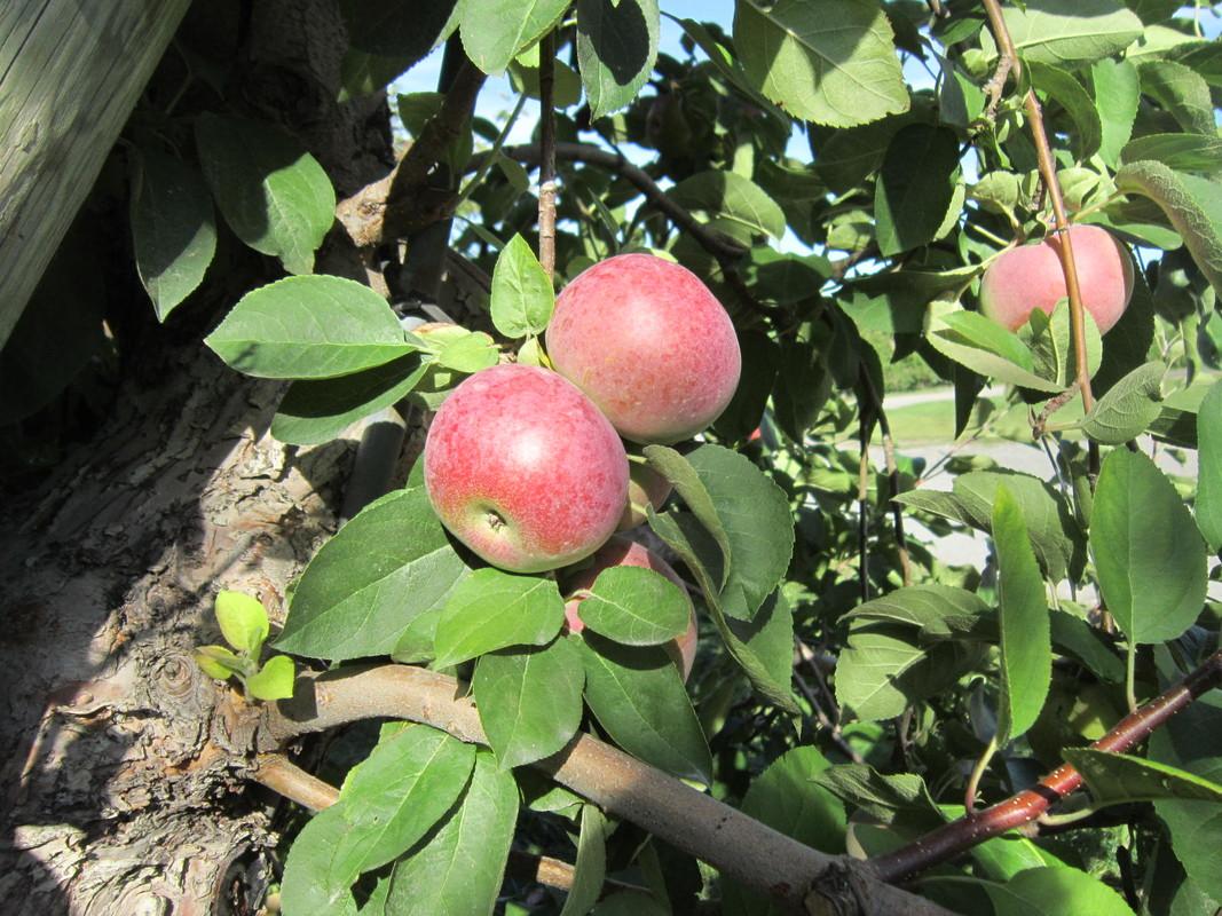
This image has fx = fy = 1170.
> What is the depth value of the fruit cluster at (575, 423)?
40.1 cm.
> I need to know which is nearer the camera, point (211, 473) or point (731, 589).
Point (731, 589).
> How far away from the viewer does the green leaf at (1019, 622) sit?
38.0 cm.
